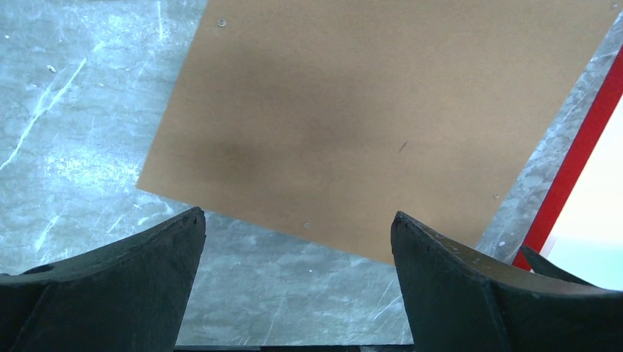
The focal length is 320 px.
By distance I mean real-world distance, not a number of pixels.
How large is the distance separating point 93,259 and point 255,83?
0.15 meters

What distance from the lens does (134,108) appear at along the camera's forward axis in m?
0.19

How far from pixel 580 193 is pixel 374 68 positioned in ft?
0.96

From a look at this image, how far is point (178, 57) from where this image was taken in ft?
0.62

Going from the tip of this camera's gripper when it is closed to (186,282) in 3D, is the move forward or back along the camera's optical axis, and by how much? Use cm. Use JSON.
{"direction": "back", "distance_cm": 2.3}

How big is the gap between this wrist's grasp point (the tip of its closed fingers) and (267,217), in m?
0.10

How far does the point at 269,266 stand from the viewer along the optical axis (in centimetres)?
25.8

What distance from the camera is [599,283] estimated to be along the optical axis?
421 millimetres

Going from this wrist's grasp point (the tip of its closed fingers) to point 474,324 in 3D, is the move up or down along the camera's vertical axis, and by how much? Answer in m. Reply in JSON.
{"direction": "down", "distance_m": 0.017}

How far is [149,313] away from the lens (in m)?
0.10

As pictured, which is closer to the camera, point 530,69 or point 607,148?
point 530,69

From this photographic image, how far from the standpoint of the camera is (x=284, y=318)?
11.04 inches

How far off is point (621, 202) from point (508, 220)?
0.17 m

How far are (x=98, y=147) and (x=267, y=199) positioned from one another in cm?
11.4

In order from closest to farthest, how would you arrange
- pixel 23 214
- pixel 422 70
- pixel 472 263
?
pixel 472 263, pixel 23 214, pixel 422 70

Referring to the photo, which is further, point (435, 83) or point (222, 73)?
point (435, 83)

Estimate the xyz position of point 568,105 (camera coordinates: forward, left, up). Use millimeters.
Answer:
(301, -247, 70)

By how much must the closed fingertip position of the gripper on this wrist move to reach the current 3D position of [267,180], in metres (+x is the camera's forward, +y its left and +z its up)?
(0.084, 0.025, 0.015)

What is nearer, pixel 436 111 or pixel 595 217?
pixel 436 111

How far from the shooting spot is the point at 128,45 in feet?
0.59

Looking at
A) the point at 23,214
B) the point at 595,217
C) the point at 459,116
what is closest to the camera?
the point at 23,214

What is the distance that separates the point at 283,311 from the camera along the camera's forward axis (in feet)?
0.91

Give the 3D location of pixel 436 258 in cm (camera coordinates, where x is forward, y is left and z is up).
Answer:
(9.6, -3.8, -2.4)

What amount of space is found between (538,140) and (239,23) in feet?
0.96

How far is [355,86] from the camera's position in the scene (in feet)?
0.75

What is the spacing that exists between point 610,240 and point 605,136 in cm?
18.0

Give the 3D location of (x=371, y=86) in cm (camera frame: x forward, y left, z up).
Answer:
(23.3, -4.5, 6.7)
